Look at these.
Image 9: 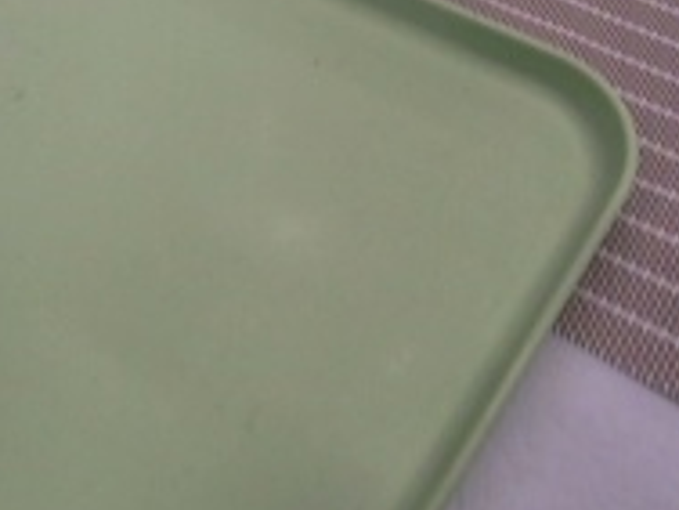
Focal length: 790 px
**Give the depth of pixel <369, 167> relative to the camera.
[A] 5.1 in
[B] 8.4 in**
[B]

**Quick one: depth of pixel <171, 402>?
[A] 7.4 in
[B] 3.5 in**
[A]

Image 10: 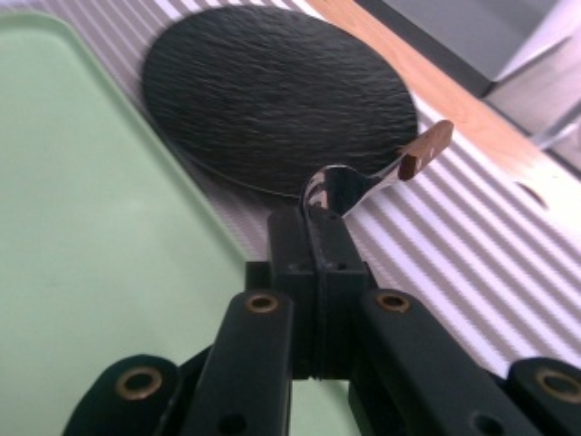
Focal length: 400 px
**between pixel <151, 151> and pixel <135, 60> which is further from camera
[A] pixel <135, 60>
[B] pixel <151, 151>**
[A]

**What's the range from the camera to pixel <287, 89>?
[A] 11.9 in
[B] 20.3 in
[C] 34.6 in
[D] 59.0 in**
[A]

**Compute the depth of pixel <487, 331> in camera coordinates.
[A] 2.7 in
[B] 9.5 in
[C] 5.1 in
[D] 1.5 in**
[B]

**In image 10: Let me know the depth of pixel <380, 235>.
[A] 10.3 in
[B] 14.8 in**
[A]

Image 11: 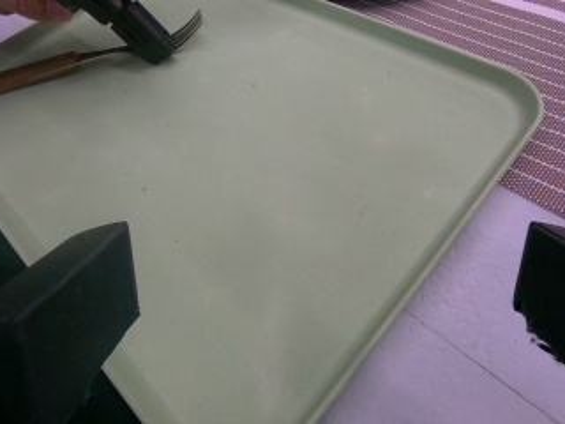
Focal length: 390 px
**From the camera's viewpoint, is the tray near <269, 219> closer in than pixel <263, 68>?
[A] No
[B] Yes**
[B]

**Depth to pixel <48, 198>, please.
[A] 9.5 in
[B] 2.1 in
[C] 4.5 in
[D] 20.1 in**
[A]

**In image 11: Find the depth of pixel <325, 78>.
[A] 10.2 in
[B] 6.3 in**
[A]

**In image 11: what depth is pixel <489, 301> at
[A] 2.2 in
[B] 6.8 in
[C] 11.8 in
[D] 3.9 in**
[B]

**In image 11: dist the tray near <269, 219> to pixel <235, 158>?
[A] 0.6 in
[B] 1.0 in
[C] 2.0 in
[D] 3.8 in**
[C]

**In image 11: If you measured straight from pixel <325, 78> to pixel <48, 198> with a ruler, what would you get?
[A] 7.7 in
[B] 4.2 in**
[A]

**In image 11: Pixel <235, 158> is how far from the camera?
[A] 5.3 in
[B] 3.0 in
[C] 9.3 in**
[C]

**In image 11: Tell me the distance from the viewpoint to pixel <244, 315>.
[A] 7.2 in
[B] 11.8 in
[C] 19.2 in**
[A]

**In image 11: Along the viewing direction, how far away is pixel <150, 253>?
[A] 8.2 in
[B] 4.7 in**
[A]

